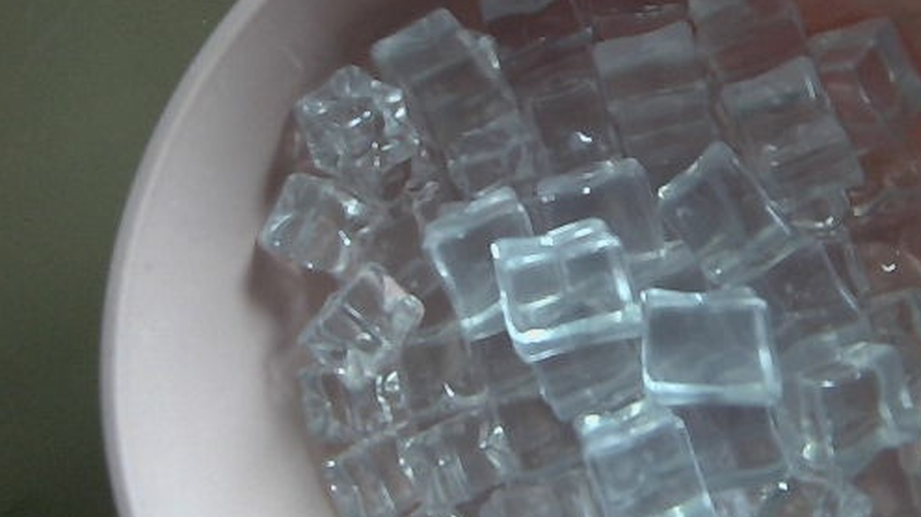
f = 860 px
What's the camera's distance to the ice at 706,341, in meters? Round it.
0.18 m
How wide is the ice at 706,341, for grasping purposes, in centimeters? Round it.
3 cm
